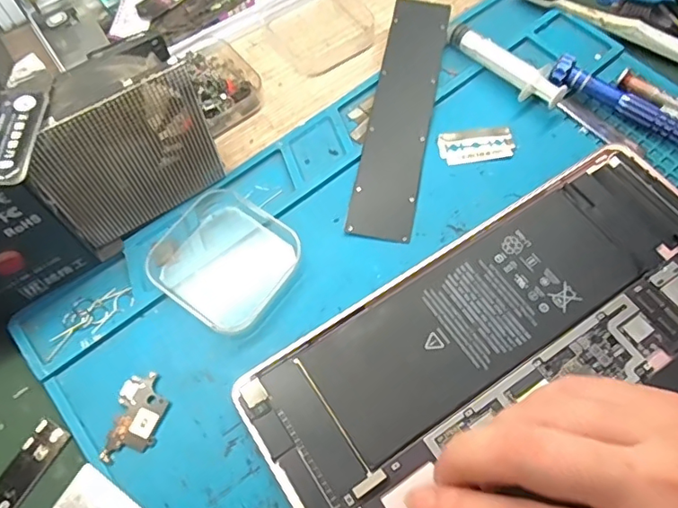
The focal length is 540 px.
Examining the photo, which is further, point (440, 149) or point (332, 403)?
point (440, 149)

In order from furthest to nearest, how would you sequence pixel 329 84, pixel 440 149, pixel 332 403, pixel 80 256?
1. pixel 329 84
2. pixel 440 149
3. pixel 80 256
4. pixel 332 403

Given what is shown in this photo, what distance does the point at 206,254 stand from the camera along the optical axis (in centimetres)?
28.4

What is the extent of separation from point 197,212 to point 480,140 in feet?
0.547

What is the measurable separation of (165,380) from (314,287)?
0.085m

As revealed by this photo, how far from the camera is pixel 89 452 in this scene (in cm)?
24.4

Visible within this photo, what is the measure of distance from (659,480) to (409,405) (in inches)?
4.16

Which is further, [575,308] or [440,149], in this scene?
[440,149]

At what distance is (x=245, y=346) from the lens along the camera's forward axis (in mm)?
265

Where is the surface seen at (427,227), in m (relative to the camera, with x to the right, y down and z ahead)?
(0.048, -0.014, 0.289)

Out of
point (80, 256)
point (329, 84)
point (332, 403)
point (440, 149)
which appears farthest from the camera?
point (329, 84)

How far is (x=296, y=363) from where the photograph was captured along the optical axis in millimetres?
255

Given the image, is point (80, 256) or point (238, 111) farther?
point (238, 111)

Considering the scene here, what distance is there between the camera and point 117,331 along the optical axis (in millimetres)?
270

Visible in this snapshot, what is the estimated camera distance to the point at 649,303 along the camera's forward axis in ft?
0.846

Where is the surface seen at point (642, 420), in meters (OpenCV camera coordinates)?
(0.105, 0.058, 0.182)

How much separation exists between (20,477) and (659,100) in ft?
1.271

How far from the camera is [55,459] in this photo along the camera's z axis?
0.806 ft

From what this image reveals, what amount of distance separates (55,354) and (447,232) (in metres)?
0.208

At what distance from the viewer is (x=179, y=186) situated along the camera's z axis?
0.958 feet

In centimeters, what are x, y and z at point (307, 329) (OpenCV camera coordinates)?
(-1.6, 3.8, 26.7)

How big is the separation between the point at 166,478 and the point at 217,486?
0.077ft

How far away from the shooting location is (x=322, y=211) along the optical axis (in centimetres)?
29.7
